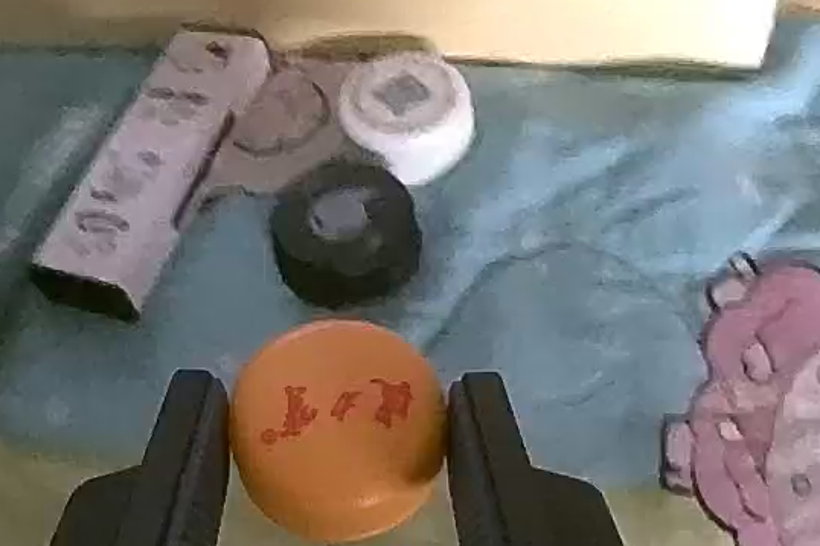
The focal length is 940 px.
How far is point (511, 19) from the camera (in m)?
0.21
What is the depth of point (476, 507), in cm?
9.7
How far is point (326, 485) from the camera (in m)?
0.11
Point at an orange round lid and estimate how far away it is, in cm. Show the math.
Position in the image: (340, 415)
Opposite edges: (336, 319), (336, 542)
Apparent size = 542 − 319 = 223 px
Real size ≈ 3.0 cm
Distance from the camera = focal length × real size ÷ apparent size = 940 × 3.0 ÷ 223 = 12.6 cm
